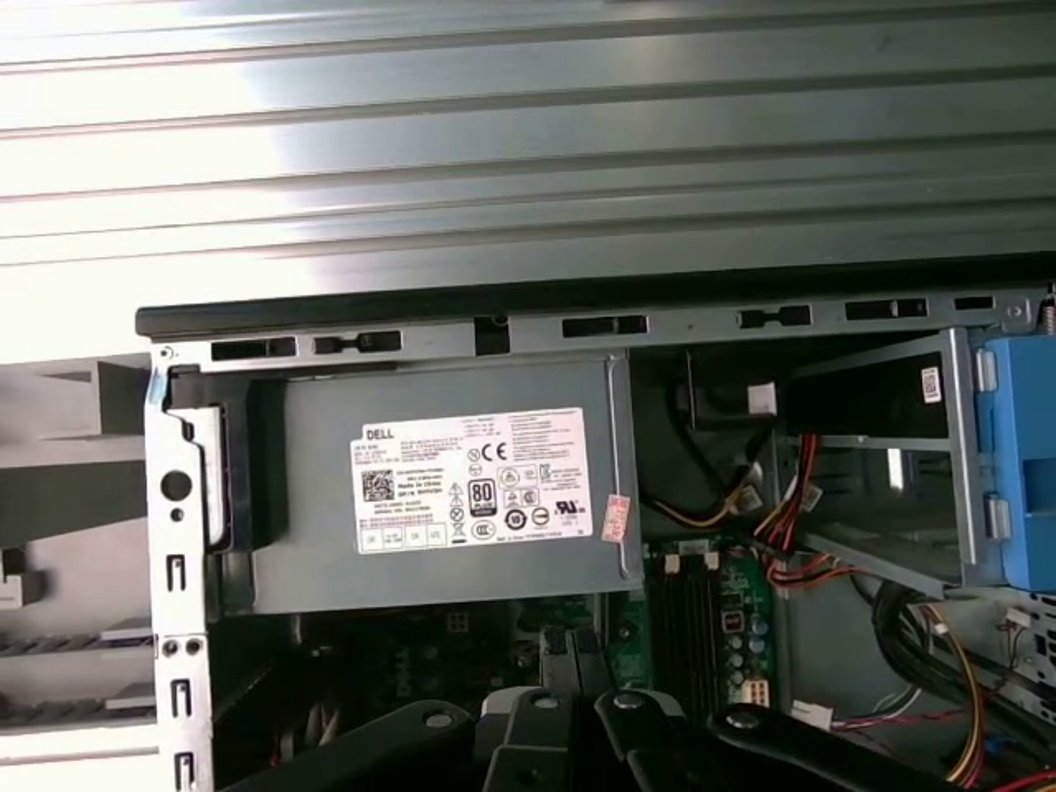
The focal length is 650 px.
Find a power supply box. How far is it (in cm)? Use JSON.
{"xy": [447, 479], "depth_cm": 21.5}
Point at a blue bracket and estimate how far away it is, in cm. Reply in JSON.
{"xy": [1015, 462], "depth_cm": 20.6}
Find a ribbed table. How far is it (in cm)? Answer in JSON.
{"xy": [495, 147], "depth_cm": 38.2}
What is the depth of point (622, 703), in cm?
11.1
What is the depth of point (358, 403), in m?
0.22
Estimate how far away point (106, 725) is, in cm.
32.3
